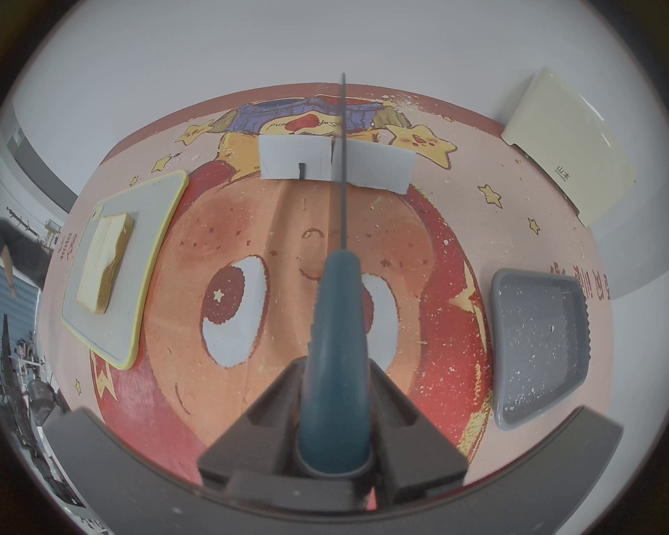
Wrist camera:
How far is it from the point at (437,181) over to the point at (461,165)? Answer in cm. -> 5.5
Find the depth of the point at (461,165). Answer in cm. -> 15.3
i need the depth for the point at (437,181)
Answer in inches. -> 5.6
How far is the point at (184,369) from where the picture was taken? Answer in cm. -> 8.7
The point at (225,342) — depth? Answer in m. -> 0.095
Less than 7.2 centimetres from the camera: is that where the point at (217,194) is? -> No
